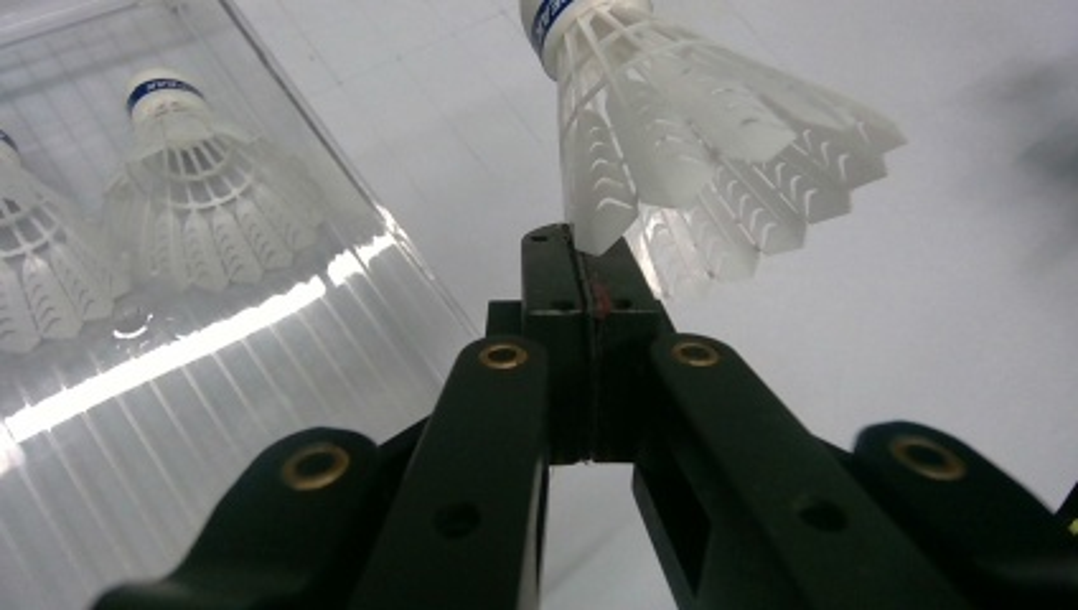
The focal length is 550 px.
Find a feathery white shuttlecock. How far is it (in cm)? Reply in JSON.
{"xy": [212, 196], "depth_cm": 20.1}
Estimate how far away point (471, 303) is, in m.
0.22
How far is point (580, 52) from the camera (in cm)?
11.7
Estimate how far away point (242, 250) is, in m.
0.20
